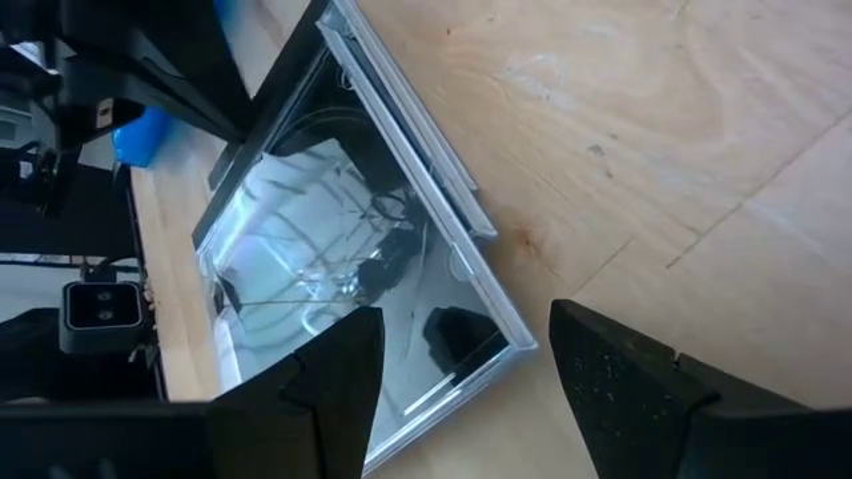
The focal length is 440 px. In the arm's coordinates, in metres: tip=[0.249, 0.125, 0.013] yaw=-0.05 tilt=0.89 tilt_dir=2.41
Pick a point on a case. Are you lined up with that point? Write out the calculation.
Case: at (344, 225)
Where the gripper would land if it went straight down: (494, 315)
Gap right in the image: about -0.066 m
Gap up in the image: about 0.032 m
Image right, in the arm's axes = (cos(yaw), sin(yaw)) = (cos(-0.05), sin(-0.05)) = (0.999, -0.050)
Image up, in the arm's axes = (-sin(yaw), cos(yaw)) = (0.050, 0.999)
Move = gap right * image right + gap up * image up = -0.066 * (0.999, -0.050) + 0.032 * (0.050, 0.999) = (-0.064, 0.035) m
Target = tip + move = (0.249, 0.125) + (-0.064, 0.035) = (0.185, 0.160) m
Distance to move = sqrt((-0.064)^2 + 0.035^2) = 0.073 m
Lined up (within 0.02 m)? 0.073 >= 0.02, so no
